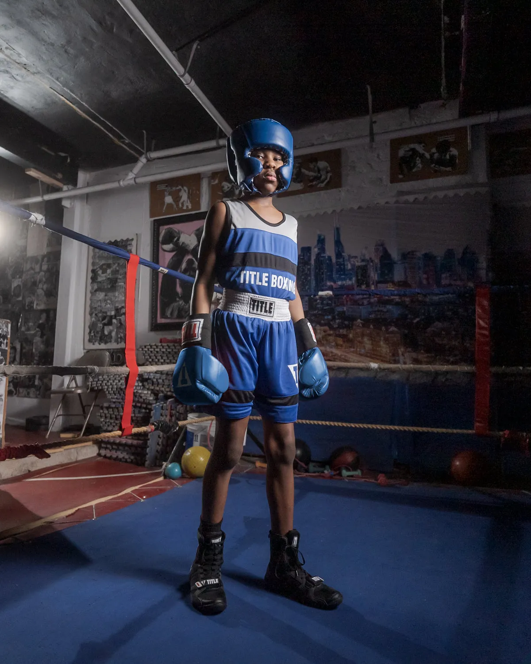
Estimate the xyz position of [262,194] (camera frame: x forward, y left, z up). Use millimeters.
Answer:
(1447, 12, 486)

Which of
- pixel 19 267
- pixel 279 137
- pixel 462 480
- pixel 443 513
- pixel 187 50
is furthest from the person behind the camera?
pixel 19 267

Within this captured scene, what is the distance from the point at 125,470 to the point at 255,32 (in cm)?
378

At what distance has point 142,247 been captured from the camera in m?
5.12

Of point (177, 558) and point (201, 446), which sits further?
point (201, 446)

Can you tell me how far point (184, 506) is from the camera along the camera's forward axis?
2.27 meters

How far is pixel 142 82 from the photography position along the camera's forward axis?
154 inches

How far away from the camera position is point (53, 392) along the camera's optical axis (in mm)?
4473

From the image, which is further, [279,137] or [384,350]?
[384,350]

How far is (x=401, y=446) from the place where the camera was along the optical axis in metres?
3.32

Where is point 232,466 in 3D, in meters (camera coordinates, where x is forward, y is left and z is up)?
(1.34, 0.11, -0.44)

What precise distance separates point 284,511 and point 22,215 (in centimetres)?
139

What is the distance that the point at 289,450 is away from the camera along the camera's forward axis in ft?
4.47

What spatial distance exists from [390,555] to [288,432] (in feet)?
2.46

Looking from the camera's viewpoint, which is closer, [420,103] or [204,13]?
[204,13]

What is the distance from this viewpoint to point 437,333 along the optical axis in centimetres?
351

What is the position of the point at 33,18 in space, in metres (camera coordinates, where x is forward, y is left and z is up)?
(3.26, 1.85, 2.50)

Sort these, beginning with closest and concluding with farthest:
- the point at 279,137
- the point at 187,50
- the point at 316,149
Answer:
the point at 279,137 < the point at 187,50 < the point at 316,149

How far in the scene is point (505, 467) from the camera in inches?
118

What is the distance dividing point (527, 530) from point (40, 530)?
2291 millimetres

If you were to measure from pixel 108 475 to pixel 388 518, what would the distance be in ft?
7.44

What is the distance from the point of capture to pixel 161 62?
12.0ft

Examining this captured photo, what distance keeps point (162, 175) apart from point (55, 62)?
56.6 inches
